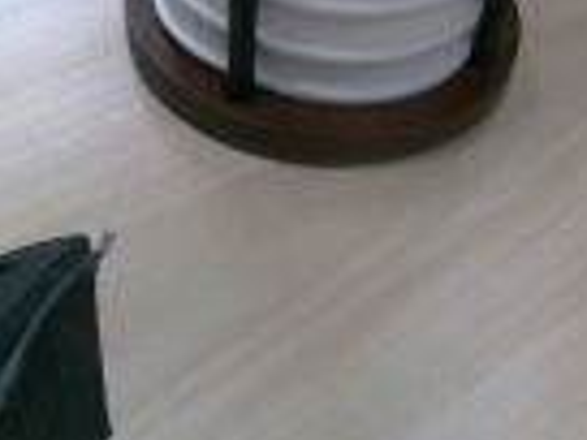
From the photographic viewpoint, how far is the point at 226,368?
7.58 inches

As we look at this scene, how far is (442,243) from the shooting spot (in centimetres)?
21.8

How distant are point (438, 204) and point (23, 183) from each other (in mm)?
97

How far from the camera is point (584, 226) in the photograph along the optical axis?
224 millimetres

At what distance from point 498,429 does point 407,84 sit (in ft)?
0.29

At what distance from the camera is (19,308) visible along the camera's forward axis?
8.5 centimetres

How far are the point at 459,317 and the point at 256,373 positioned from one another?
0.154 feet

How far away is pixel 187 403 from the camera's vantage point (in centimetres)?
18.7

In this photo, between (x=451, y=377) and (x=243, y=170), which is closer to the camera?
(x=451, y=377)

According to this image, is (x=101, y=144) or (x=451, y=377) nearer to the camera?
(x=451, y=377)

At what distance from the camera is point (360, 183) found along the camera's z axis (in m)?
0.23

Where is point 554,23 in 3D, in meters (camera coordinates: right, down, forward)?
(0.079, -0.059, 0.276)

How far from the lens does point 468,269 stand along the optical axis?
213mm

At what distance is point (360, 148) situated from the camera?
226 mm

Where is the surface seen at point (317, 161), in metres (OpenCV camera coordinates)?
(0.006, -0.014, 0.229)

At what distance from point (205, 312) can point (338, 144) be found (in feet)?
0.18

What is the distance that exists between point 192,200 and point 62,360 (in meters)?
0.13

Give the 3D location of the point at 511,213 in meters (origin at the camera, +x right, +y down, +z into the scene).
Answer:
(0.053, -0.002, 0.226)

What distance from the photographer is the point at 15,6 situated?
0.26m

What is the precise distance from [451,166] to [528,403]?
68mm
